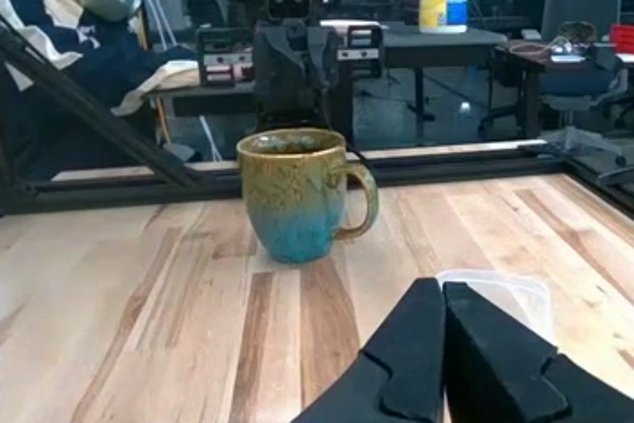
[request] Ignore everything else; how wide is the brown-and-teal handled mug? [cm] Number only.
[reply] 11.9
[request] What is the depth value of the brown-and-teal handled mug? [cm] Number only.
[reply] 50.3
